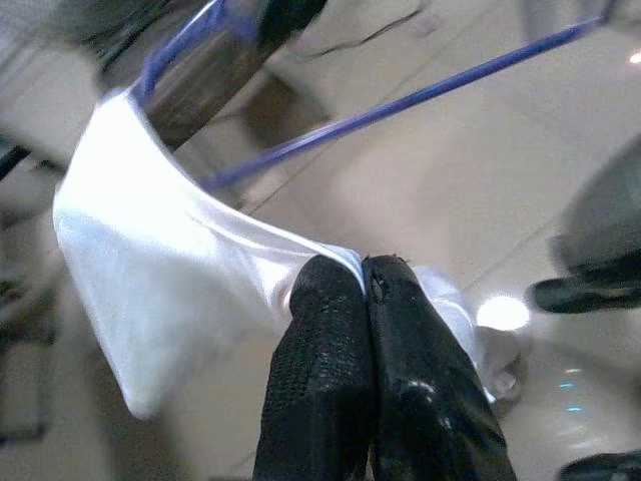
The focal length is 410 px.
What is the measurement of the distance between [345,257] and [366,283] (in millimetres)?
11

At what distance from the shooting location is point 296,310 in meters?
0.075

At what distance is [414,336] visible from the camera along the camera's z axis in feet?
0.204

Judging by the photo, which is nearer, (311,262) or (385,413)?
(385,413)

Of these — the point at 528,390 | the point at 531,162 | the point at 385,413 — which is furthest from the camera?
the point at 531,162

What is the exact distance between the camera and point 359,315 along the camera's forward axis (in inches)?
2.73

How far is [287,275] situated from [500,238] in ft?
2.783

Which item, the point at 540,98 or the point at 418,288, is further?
the point at 540,98

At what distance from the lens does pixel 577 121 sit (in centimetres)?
87.8

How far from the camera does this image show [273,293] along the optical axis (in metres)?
0.107

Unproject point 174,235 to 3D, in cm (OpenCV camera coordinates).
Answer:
(-4.8, -0.3, 13.0)

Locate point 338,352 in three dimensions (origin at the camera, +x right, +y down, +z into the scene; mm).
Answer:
(2, 16, 61)

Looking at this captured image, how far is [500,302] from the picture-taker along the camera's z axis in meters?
0.812

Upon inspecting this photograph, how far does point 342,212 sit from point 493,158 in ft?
1.229

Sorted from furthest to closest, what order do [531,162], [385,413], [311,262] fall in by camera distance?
[531,162] > [311,262] > [385,413]

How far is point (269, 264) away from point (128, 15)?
1.173 meters

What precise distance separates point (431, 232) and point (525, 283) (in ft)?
0.718

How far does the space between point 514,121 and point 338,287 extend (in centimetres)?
100.4

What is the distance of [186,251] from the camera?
0.128 metres

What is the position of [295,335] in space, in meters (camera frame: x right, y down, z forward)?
(-0.004, 0.015, 0.067)

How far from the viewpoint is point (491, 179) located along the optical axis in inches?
35.54

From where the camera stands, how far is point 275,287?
0.106 meters
